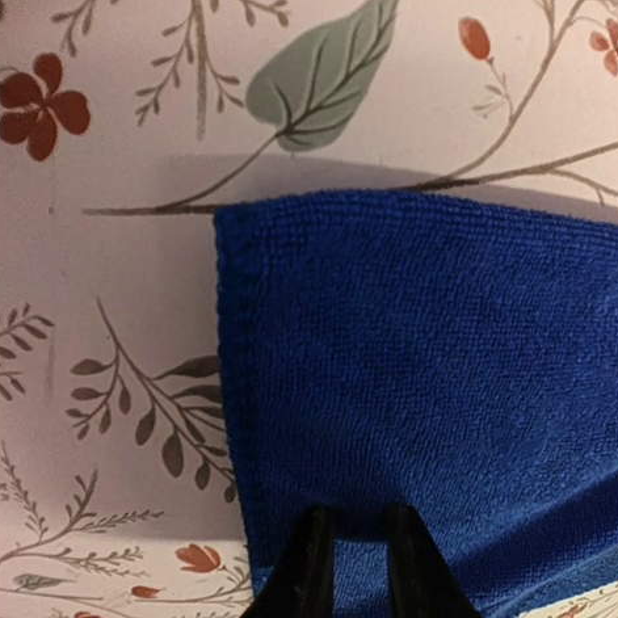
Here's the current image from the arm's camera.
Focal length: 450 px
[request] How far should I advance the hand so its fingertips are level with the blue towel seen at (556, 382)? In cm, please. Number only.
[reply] 1.3
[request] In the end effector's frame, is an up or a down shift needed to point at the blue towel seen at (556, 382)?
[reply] up
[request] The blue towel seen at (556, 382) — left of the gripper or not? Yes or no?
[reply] No
